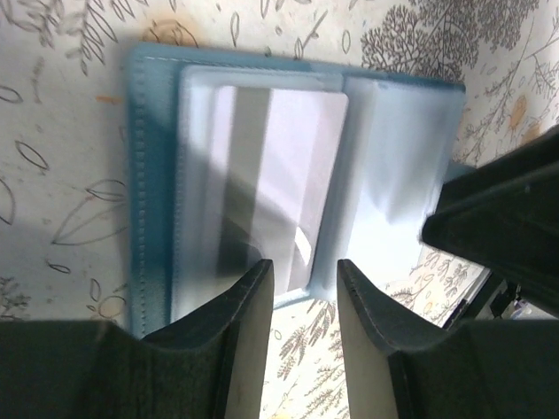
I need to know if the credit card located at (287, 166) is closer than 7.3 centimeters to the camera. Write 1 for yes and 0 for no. 0
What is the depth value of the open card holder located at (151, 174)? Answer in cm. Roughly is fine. 12 centimeters
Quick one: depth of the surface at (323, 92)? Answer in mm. 133 millimeters
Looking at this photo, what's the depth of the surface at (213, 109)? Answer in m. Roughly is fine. 0.11 meters
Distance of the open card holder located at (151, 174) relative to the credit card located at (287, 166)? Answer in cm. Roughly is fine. 5 centimeters
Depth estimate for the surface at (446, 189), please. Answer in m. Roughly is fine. 0.19 meters
